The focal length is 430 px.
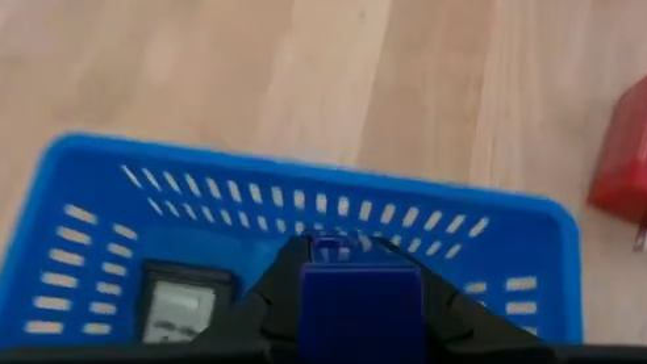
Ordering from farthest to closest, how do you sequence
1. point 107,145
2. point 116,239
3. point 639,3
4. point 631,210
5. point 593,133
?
point 639,3
point 593,133
point 631,210
point 116,239
point 107,145

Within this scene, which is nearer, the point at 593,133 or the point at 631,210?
the point at 631,210

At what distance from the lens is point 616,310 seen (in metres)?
0.171

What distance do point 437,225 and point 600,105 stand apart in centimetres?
11.8

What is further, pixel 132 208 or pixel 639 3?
pixel 639 3

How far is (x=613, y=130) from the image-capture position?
191mm

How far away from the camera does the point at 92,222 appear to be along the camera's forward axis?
0.135 meters

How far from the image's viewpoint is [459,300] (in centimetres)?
7.3

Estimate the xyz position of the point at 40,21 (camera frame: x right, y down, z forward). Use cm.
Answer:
(-14.8, -8.4, 21.1)

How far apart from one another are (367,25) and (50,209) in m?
0.162

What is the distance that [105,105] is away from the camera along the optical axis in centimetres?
19.6

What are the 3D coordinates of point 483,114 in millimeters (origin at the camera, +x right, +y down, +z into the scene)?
(72, -30, 197)

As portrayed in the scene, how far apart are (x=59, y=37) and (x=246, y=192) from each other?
6.05 inches

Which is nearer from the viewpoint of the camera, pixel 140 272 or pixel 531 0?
pixel 140 272

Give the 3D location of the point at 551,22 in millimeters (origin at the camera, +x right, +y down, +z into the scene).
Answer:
(111, -78, 213)

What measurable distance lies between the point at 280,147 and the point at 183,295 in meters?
0.075

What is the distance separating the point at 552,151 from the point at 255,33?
14.8 centimetres

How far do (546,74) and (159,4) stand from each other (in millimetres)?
194

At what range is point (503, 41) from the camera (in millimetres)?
209

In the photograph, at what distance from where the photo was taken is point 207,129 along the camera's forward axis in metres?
0.193

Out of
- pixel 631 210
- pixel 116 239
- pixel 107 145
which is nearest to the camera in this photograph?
pixel 107 145

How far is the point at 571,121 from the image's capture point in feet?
0.644

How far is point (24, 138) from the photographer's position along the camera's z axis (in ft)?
0.624
